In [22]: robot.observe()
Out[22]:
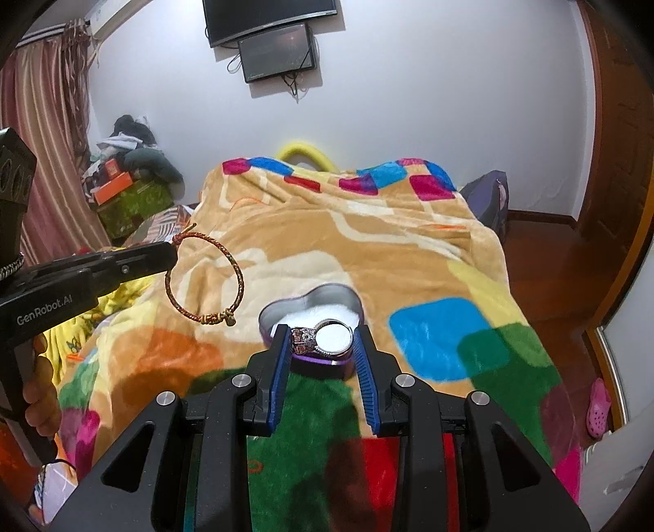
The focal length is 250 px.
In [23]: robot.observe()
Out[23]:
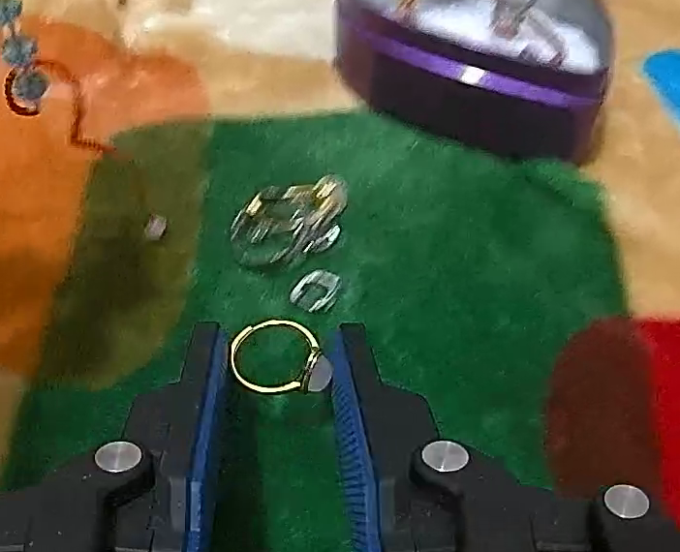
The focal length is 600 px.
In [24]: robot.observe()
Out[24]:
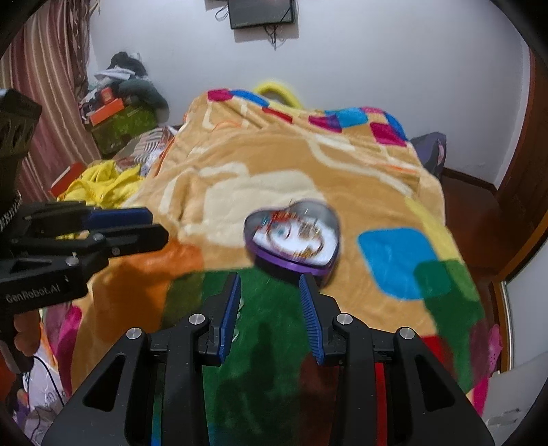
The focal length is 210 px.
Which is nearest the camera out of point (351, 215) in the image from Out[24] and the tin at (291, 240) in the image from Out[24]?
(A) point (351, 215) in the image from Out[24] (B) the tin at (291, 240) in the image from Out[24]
(B) the tin at (291, 240) in the image from Out[24]
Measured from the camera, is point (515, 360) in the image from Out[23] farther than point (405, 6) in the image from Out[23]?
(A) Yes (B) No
(B) No
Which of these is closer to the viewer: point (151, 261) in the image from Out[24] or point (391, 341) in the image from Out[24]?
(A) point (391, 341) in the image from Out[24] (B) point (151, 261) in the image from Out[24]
(A) point (391, 341) in the image from Out[24]
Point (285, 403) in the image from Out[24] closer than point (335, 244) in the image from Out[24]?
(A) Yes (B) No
(A) Yes
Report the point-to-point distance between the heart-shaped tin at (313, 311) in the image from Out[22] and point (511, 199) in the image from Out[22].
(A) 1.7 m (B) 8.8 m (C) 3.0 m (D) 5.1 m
(A) 1.7 m
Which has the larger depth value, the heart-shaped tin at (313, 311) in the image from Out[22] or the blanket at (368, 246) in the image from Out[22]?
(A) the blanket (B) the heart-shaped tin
(A) the blanket
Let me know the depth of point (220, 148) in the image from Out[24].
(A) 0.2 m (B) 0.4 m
(B) 0.4 m
